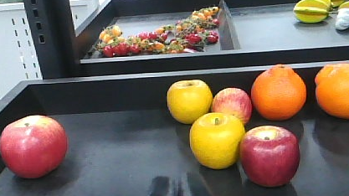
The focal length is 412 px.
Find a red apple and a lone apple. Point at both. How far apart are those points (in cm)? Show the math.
Red apple: pixel (269, 154), depth: about 53.7 cm
Lone apple: pixel (34, 146), depth: about 59.5 cm
Difference across the image: about 32.6 cm
Depth difference = 59.5 - 53.7 = 5.8 cm
Total distance = sqrt(difference across the image^2 + depth difference^2) = sqrt(32.6^2 + 5.8^2) = 33.1 cm
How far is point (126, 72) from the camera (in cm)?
92.6
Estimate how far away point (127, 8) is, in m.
1.581
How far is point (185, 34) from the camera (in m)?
1.199
